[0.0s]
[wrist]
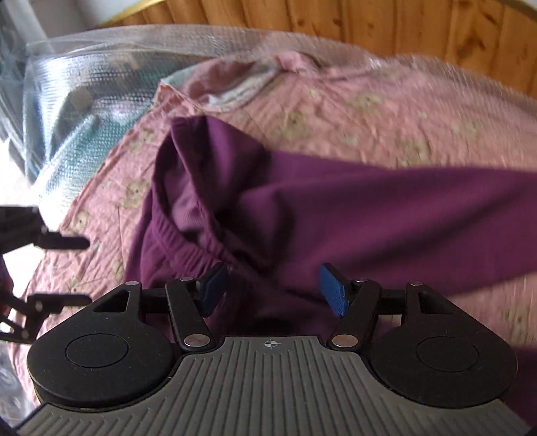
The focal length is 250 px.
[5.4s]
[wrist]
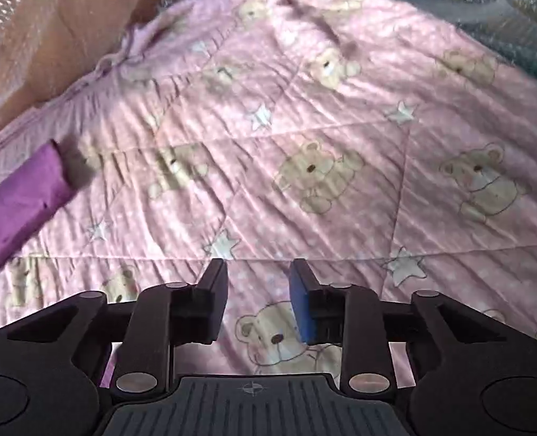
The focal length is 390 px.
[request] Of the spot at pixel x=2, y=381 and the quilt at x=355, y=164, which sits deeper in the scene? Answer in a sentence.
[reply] The quilt at x=355, y=164 sits farther back.
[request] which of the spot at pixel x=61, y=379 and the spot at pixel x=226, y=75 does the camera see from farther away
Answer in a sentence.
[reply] The spot at pixel x=226, y=75 is further.
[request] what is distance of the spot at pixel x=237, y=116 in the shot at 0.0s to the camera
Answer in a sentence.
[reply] It's about 0.403 m away.
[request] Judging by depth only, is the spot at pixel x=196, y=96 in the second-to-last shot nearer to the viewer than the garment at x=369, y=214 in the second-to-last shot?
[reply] No
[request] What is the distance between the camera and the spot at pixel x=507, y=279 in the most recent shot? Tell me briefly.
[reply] Estimated at 0.192 m.
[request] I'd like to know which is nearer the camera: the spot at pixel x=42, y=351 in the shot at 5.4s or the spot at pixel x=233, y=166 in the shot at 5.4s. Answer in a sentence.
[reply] Pretty sure it's the spot at pixel x=42, y=351 in the shot at 5.4s.
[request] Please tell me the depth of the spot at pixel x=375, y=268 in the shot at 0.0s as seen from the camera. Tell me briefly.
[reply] Depth: 0.197 m.
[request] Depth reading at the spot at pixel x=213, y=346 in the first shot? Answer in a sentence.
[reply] That's 0.056 m.
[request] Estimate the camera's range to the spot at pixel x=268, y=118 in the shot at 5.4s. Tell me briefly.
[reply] Roughly 0.329 m.
